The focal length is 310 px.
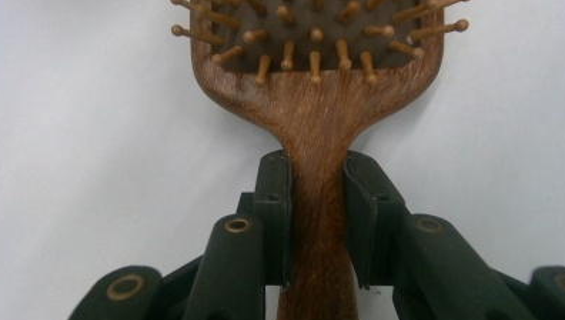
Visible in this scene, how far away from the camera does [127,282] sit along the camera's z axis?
0.057 m

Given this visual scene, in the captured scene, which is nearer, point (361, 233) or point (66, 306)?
point (361, 233)

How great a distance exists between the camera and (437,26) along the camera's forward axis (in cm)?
8.4

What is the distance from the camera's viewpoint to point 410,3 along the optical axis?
8.8 centimetres

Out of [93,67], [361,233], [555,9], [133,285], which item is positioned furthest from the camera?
[93,67]

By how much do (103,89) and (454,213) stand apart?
153 mm

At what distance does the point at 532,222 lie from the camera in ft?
0.344

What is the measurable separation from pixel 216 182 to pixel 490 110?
10.7 cm

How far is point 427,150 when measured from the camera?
0.114 meters

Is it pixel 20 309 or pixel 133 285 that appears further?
pixel 20 309

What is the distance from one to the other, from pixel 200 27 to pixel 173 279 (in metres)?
0.067

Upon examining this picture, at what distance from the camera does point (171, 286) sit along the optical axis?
62 mm

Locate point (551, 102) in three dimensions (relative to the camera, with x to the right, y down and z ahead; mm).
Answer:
(98, -21, 111)

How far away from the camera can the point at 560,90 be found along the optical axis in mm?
111

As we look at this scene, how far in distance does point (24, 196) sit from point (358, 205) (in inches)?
5.60

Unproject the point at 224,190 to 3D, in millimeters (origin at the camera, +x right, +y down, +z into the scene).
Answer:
(-23, 12, 122)

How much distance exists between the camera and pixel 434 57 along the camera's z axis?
8.9 centimetres

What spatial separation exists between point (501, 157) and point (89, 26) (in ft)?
0.606

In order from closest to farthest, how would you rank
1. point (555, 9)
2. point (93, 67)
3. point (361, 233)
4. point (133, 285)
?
point (133, 285) < point (361, 233) < point (555, 9) < point (93, 67)

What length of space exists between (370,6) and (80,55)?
0.433 feet

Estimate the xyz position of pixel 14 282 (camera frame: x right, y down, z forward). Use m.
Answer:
(-0.110, 0.050, 0.127)

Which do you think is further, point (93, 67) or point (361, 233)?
point (93, 67)

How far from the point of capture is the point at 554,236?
103mm
